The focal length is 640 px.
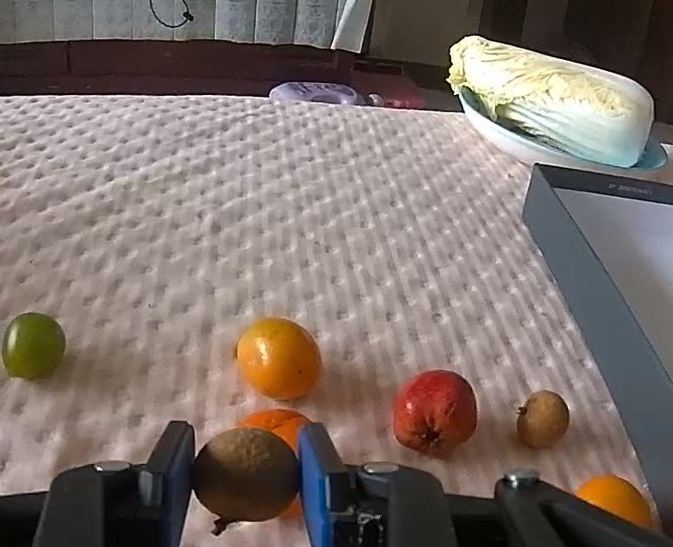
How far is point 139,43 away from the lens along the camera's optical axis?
1.677m

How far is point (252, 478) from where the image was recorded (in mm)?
134

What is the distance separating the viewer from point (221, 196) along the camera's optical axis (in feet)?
1.346

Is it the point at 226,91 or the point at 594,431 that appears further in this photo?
the point at 226,91

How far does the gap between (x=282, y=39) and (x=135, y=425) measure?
5.499ft

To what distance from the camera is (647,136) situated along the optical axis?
1.727ft

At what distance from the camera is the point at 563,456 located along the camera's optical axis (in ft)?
0.863

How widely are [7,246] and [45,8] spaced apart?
158.5 cm

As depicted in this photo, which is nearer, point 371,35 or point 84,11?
point 84,11

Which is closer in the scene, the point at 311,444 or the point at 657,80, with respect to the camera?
the point at 311,444

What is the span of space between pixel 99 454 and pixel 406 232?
24.4cm

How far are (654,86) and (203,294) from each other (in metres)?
2.853

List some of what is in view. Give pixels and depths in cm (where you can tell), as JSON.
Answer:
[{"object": "brown kiwi", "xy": [246, 470], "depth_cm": 13.5}, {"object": "orange", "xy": [281, 422]}, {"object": "pink quilted cover", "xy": [163, 214], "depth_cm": 38.4}]

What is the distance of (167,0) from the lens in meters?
1.622

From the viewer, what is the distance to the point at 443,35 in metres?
2.202

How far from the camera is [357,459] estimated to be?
0.814 ft

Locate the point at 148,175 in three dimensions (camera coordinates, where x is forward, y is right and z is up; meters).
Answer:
(0.420, -0.127, 0.067)

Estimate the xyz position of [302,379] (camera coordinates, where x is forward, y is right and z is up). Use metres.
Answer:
(0.261, -0.014, -0.043)
